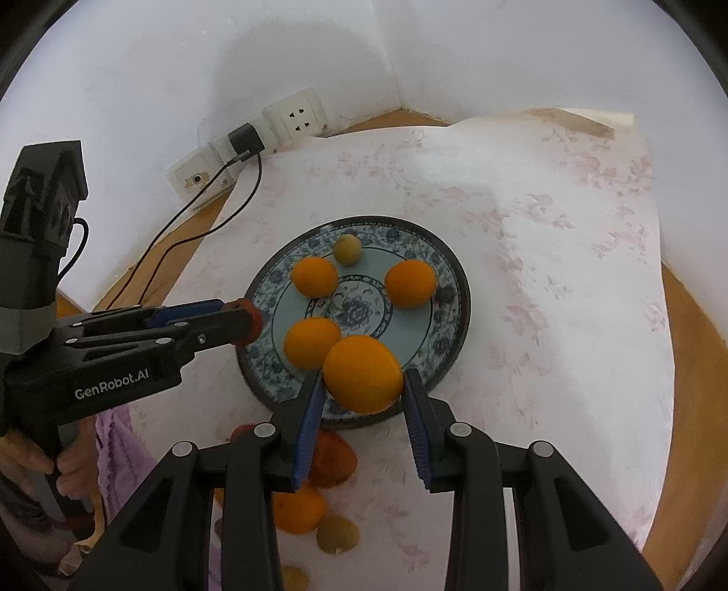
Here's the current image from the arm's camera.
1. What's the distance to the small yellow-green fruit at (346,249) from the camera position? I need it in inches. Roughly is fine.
9 inches, roughly.
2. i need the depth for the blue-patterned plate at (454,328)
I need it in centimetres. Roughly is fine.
17 centimetres or so.
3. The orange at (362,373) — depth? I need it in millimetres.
Around 107 millimetres.
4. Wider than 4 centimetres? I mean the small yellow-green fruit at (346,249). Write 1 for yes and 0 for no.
0
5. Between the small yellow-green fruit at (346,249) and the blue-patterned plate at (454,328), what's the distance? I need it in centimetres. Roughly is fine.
10 centimetres
